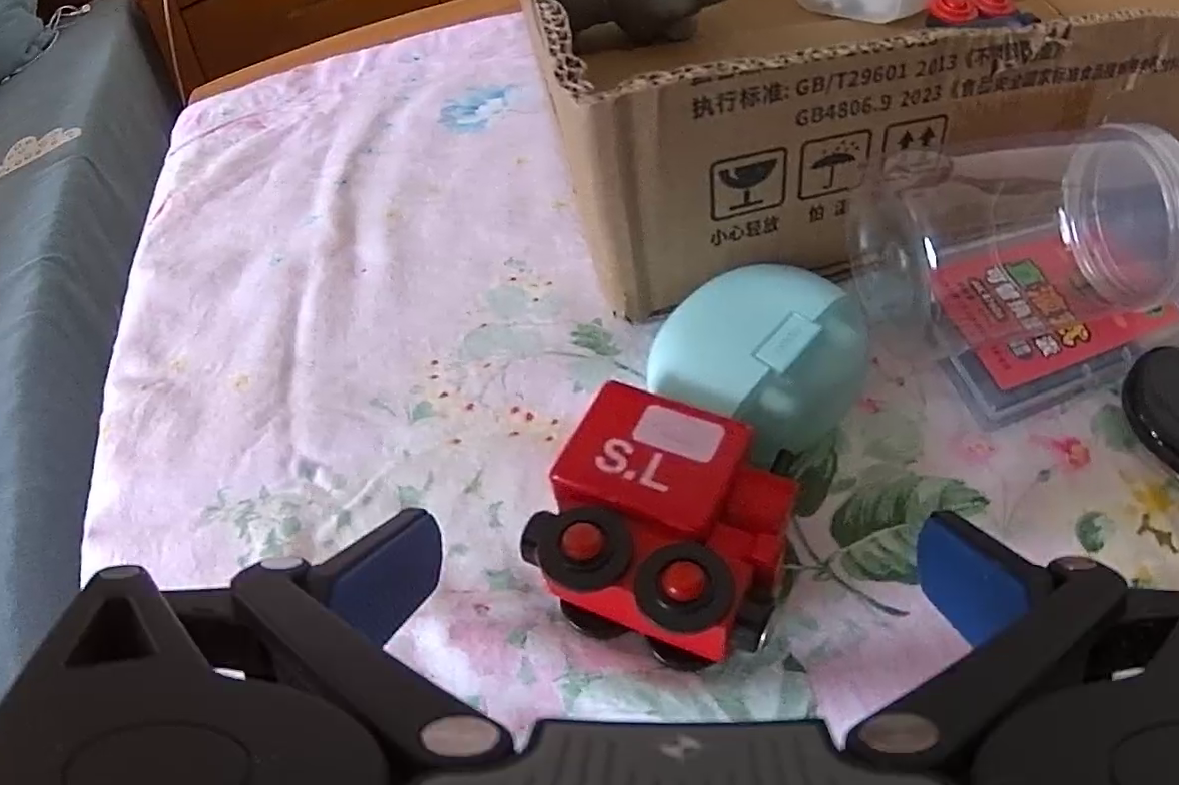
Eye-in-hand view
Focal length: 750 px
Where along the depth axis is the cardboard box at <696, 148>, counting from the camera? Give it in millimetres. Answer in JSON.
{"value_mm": 169}
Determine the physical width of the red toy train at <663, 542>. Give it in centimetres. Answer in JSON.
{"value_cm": 5.0}
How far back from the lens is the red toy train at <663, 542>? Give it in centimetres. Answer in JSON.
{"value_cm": 14.1}
